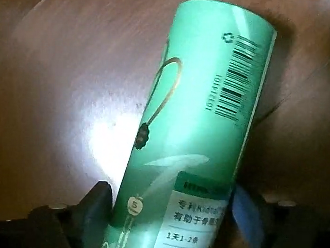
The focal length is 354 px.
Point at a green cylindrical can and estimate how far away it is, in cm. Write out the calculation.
Pixel: (195, 138)
Endpoints: (135, 138), (237, 171)
Apparent size = √((237 − 135)² + (171 − 138)²) = 107 px
True size ≈ 4.0 cm
Distance from the camera = focal length × true size / apparent size = 354 × 4.0 / 107 = 13.2 cm
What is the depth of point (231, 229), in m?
0.164
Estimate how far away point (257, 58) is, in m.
0.130
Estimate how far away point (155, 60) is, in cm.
17.6
